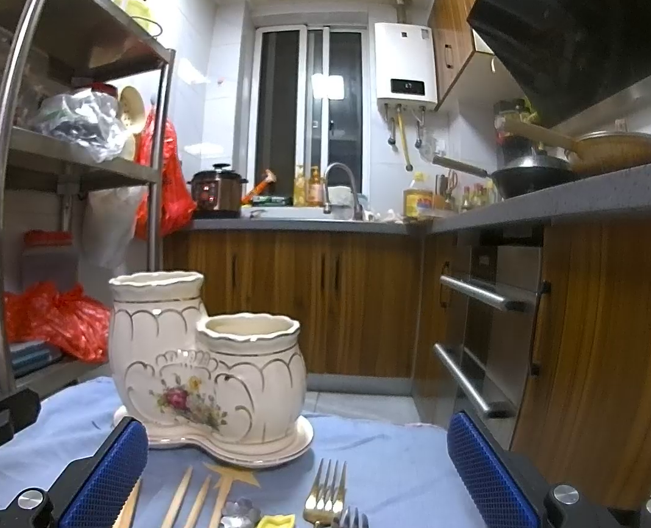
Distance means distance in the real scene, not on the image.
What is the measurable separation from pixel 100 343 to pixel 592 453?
0.863 meters

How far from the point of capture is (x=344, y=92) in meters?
2.253

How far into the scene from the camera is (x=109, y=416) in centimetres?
30.4

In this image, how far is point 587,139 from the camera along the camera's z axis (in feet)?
2.012

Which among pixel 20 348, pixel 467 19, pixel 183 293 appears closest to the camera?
pixel 183 293

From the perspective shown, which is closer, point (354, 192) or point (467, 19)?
point (467, 19)

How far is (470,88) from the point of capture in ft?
5.353

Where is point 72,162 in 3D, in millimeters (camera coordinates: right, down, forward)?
(-473, -212, 580)

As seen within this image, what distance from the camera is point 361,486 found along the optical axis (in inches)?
9.74

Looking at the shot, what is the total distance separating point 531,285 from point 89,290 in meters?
1.253

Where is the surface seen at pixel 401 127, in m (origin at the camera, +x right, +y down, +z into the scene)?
(0.446, -0.804, 2.071)

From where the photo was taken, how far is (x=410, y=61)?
6.270 ft

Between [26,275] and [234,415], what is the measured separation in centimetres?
86.4

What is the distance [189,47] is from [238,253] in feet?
4.056

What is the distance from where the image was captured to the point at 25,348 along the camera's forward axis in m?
0.495

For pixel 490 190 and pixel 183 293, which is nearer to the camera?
pixel 183 293

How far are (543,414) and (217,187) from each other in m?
1.652

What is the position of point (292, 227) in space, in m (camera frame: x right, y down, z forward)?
(-0.138, -0.158, 1.606)

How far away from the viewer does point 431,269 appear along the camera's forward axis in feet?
4.658

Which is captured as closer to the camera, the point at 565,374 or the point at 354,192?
the point at 565,374

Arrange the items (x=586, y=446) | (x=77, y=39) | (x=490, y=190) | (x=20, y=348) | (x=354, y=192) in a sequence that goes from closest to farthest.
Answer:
(x=586, y=446), (x=20, y=348), (x=77, y=39), (x=490, y=190), (x=354, y=192)

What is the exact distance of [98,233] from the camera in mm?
995

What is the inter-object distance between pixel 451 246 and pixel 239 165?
4.856ft
